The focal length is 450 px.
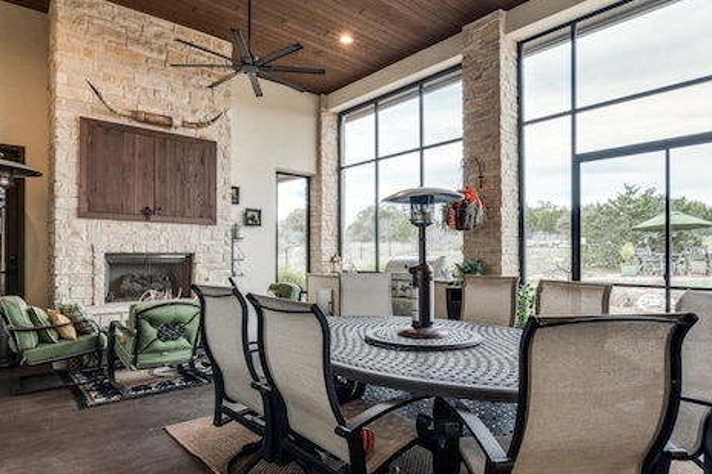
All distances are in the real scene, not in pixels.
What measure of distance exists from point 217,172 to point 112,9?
7.06 feet

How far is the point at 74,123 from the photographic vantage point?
509cm

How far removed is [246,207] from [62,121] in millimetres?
2802

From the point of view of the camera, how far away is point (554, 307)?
2.88 m

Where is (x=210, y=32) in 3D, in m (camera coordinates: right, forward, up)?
(-1.92, 6.07, 2.70)

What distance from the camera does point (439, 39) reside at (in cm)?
620

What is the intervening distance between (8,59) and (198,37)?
2.15 m

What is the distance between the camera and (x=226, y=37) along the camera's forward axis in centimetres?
622

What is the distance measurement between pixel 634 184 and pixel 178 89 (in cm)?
546

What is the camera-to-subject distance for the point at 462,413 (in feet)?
5.07

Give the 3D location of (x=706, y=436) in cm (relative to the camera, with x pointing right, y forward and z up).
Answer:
(146, 181, -83)

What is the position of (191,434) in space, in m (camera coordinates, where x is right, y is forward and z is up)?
(-1.07, 2.87, -1.28)

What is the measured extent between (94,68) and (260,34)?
6.75ft

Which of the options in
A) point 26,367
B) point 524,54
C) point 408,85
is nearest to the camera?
point 26,367

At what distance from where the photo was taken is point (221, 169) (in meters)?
6.23

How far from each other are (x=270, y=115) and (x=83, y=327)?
4.64m

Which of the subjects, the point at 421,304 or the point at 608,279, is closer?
the point at 421,304

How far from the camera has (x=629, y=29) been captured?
4714 millimetres

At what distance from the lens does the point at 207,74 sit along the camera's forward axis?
6.12 metres

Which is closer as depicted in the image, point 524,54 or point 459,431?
point 459,431

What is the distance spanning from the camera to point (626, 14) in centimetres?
474

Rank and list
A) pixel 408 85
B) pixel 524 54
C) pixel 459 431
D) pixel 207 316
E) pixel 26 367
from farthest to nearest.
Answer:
pixel 408 85
pixel 524 54
pixel 26 367
pixel 207 316
pixel 459 431

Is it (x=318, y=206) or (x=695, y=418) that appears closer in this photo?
(x=695, y=418)
